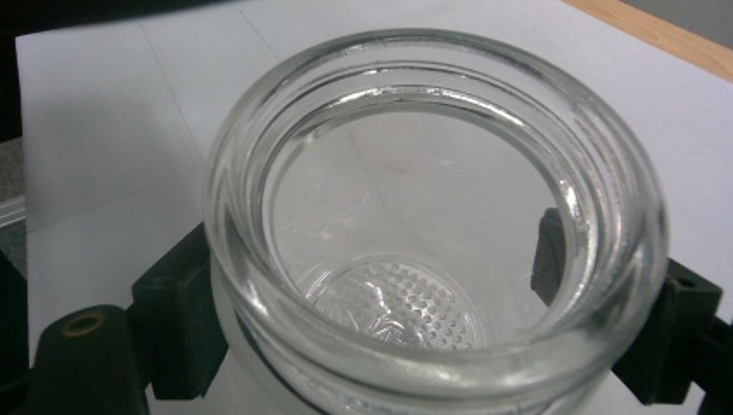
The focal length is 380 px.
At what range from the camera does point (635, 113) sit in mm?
281

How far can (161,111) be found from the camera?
291 millimetres

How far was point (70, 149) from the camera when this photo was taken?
0.871ft

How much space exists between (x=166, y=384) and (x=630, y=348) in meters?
0.09

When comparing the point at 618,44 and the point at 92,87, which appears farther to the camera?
the point at 618,44

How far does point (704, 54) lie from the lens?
1.192 ft

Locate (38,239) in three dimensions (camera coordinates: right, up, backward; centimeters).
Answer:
(-19.2, -1.9, -21.9)

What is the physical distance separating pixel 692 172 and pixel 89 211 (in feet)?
1.27

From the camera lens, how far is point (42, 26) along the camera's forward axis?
361 millimetres

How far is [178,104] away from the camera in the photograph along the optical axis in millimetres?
295

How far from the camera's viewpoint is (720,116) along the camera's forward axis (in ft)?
0.91

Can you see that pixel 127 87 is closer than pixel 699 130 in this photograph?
No

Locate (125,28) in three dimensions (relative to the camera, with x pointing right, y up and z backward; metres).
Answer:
(-0.235, 0.174, -0.364)

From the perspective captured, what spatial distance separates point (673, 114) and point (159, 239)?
1.201 feet

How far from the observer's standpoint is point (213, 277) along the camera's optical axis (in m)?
0.07

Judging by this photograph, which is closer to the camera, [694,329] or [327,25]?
[694,329]

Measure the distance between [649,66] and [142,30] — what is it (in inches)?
18.27

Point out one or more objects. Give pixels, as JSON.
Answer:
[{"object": "clear glass jar", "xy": [433, 225]}]
